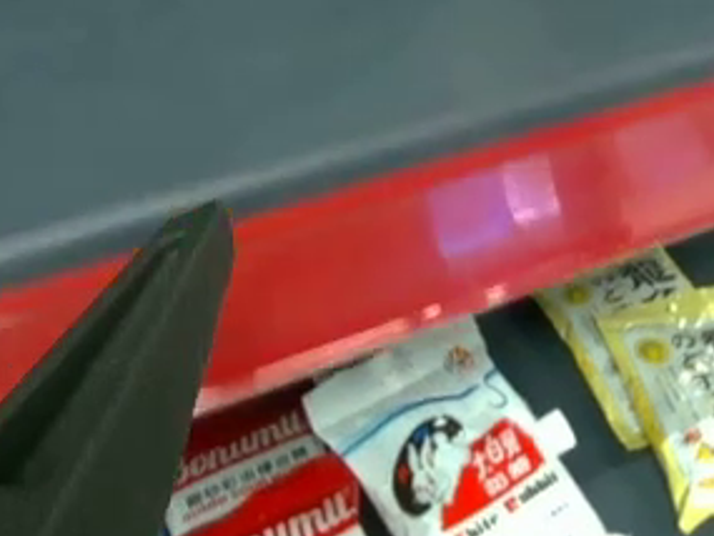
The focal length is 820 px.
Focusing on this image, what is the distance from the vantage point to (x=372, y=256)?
20.2 cm

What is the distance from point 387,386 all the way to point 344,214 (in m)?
0.415

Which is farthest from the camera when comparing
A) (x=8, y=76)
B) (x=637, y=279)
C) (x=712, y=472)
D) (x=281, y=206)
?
(x=637, y=279)

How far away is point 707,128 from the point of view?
0.701 ft

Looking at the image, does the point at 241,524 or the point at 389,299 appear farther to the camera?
the point at 241,524

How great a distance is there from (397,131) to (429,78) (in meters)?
0.025

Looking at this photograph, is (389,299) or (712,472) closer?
(389,299)

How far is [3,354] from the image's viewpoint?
0.625ft

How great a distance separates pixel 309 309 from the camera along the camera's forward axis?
202 mm

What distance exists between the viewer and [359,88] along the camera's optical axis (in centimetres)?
22.3

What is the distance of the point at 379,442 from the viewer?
574 millimetres

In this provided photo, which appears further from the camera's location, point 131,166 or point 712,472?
point 712,472

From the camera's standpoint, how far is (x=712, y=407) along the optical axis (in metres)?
0.580

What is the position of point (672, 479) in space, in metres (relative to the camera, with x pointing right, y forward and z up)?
(0.227, 0.559, -0.153)

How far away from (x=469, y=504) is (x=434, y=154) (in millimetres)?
396

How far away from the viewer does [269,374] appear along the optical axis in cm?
20.5

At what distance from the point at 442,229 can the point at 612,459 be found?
448 mm

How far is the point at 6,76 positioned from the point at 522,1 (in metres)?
0.153

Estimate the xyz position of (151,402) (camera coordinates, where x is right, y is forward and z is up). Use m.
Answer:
(-0.024, 0.101, -0.016)

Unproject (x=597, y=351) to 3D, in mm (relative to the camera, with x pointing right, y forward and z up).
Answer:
(194, 639, -68)

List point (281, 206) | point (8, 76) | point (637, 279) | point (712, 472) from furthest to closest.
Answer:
point (637, 279) → point (712, 472) → point (8, 76) → point (281, 206)

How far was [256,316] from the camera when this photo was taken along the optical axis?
0.200 metres

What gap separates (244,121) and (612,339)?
48.5 centimetres
